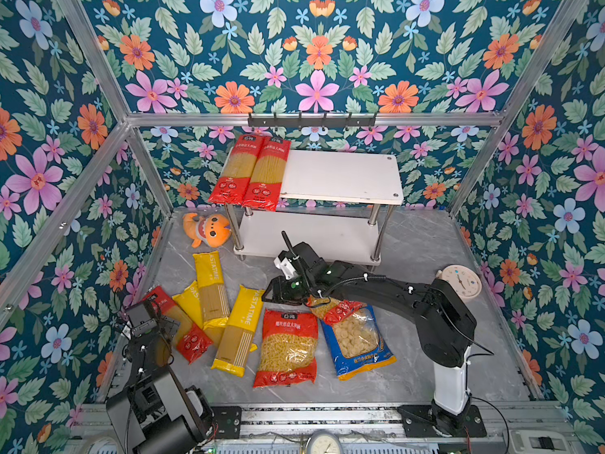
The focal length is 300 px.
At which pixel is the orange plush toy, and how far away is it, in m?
(214, 230), 1.052 m
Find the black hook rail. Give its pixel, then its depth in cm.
(274, 121), 93.9 cm
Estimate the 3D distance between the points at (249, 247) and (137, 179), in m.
0.466
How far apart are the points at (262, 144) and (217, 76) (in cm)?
22.7
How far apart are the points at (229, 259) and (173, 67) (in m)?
0.621
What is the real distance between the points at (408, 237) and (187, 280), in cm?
82.6
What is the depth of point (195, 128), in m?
0.985
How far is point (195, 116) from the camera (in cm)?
95.3
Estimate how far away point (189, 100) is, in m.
0.914
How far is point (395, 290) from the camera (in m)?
0.553
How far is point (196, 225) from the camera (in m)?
1.092
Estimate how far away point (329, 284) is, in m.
0.652
